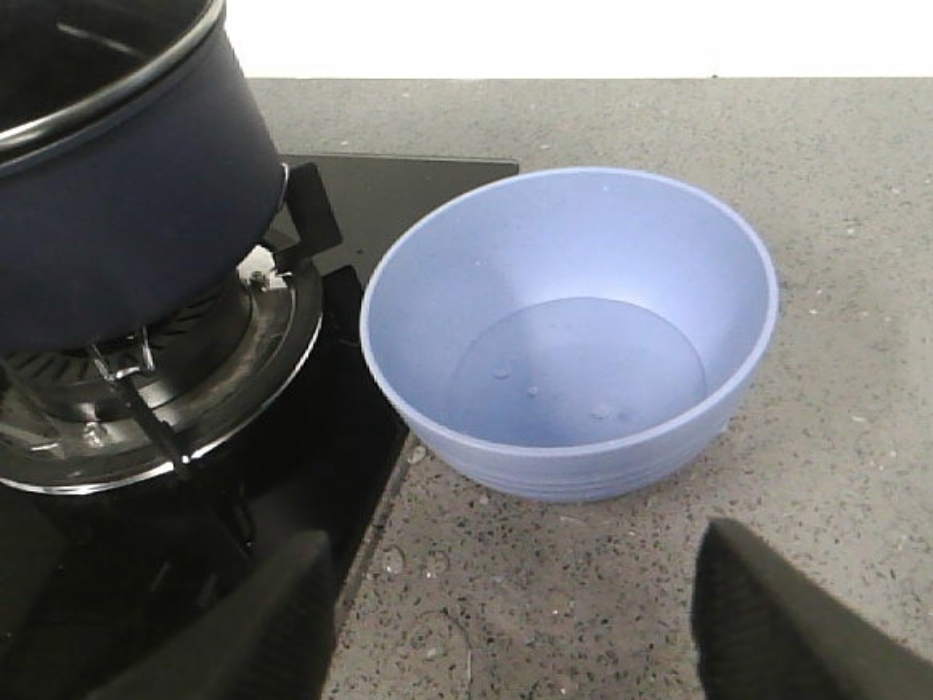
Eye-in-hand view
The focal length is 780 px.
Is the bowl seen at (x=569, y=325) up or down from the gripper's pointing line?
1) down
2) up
1) down

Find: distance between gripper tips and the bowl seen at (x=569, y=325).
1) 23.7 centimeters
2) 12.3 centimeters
1) 23.7 centimeters

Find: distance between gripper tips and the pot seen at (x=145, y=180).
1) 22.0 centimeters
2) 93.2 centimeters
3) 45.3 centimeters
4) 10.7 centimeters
1) 22.0 centimeters

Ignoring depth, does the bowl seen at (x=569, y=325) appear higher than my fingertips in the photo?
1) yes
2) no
1) yes

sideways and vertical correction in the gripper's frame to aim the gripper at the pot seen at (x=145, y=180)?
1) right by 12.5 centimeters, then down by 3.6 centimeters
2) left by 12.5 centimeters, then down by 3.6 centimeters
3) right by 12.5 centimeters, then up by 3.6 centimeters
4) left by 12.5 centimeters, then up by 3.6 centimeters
4) left by 12.5 centimeters, then up by 3.6 centimeters

